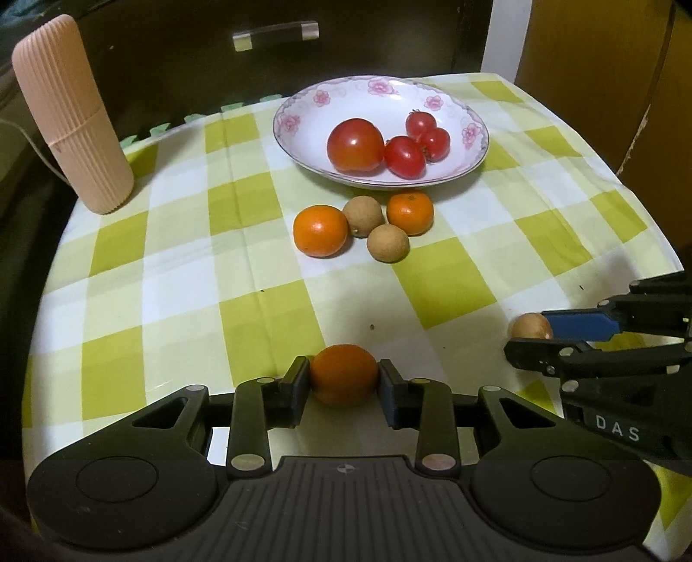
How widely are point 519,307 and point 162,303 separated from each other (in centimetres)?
22.7

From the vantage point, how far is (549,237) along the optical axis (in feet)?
0.700

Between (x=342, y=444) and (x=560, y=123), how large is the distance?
0.409 metres

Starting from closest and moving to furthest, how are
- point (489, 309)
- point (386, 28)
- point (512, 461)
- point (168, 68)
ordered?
1. point (512, 461)
2. point (489, 309)
3. point (168, 68)
4. point (386, 28)

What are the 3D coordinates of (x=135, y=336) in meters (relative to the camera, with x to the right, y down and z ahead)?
(-0.130, 0.028, 0.170)

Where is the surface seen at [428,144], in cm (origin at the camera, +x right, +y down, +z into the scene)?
(6.5, -11.5, 22.7)

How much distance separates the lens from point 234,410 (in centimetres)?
8.3

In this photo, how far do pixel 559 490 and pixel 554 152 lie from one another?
340 mm

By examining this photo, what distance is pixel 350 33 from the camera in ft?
0.892

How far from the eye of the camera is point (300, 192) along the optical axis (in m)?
0.234

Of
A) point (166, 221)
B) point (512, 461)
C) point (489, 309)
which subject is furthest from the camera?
point (166, 221)

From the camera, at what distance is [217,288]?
190 mm

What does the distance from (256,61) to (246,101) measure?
2.00 inches

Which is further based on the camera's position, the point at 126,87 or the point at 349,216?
the point at 126,87

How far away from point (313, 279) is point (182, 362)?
0.303ft

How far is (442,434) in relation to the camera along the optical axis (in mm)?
72

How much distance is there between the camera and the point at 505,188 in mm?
239

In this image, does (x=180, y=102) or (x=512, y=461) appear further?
(x=180, y=102)

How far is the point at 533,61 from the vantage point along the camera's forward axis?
61.2 centimetres

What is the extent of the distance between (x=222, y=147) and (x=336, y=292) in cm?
19.1

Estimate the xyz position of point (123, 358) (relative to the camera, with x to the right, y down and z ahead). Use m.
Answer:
(-0.135, 0.041, 0.162)

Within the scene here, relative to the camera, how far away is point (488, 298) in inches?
7.42

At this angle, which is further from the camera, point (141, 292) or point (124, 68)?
point (124, 68)
